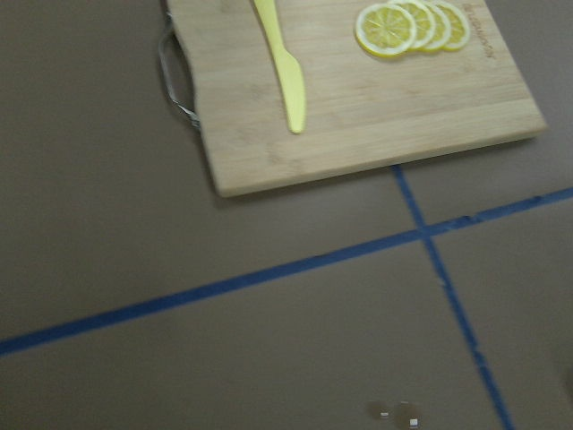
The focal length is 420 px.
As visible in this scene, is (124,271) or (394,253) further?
(394,253)

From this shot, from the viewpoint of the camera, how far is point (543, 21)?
480 mm

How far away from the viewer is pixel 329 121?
368mm

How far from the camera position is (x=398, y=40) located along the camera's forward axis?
405 millimetres

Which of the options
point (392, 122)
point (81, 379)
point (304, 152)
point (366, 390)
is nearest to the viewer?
point (81, 379)

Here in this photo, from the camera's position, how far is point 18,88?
34.6 centimetres

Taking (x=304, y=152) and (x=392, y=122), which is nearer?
(x=304, y=152)

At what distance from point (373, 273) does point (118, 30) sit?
31.5cm

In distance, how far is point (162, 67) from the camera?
0.373 metres

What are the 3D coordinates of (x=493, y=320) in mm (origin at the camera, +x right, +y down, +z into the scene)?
(178, 88, 357)

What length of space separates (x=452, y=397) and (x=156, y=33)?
406mm

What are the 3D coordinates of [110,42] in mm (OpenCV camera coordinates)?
(-158, -157, 373)

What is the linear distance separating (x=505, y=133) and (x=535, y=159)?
0.161 feet

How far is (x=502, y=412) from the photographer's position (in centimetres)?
33.5

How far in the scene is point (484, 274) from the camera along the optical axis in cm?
36.9

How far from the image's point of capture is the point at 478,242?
1.239ft

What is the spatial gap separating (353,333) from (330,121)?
0.597 ft

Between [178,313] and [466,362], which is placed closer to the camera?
[178,313]

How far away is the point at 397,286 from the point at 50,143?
0.309 meters

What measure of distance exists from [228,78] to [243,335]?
0.217 m

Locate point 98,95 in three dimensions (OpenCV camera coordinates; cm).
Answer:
(-16.2, -10.4, 35.6)

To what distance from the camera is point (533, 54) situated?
461mm

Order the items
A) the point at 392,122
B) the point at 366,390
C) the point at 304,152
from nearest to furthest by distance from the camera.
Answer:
the point at 366,390
the point at 304,152
the point at 392,122
